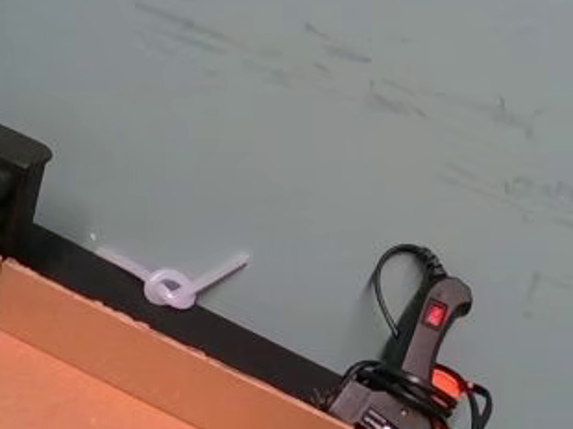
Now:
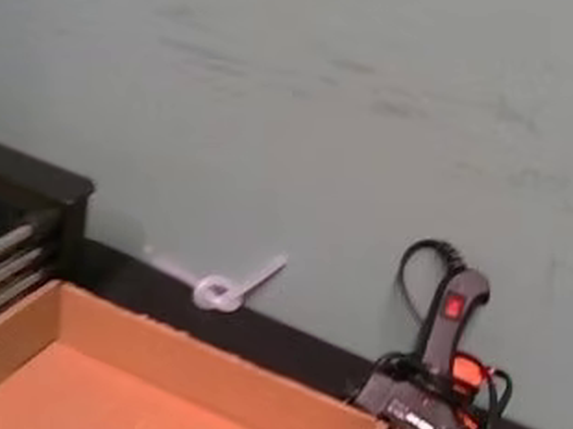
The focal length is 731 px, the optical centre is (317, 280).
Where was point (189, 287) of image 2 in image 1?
[140, 280]
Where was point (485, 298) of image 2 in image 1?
[466, 308]
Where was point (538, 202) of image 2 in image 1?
[529, 212]
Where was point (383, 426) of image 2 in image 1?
out of view
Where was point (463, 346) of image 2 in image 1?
[440, 358]
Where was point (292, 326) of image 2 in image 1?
[249, 329]
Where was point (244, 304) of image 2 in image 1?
[198, 302]
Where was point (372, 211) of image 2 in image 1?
[351, 210]
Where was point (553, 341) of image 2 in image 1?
[528, 358]
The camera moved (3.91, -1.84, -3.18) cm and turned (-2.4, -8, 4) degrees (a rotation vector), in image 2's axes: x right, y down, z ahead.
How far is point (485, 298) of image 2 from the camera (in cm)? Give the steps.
Match in image 1: (466, 308)
Lens distortion: small
With the camera's turn undone = (466, 308) rotated by (2.4, 8, -4) degrees = (577, 263)
Shift in x = 577 - 485 = 92 px
Pixels from centre = 577 - 317 = 260 px
Depth = (focal length * move right - pixels from centre * move ahead) / shift = (731 * 3.91 - 260 * (-3.18)) / 92 = (2858.21 - (-826.8)) / 92 = 3685.01 / 92 = 40.1 cm
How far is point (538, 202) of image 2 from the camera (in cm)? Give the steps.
Match in image 1: (529, 212)
Lens distortion: small
With the camera's turn undone = (529, 212) rotated by (2.4, 8, -4) degrees = (640, 157)
Shift in x = 640 - 538 = 102 px
Pixels from centre = 640 - 317 = 323 px
Depth = (focal length * move right - pixels from centre * move ahead) / shift = (731 * 3.91 - 323 * (-3.18)) / 102 = (2858.21 - (-1027.14)) / 102 = 3885.35 / 102 = 38.1 cm
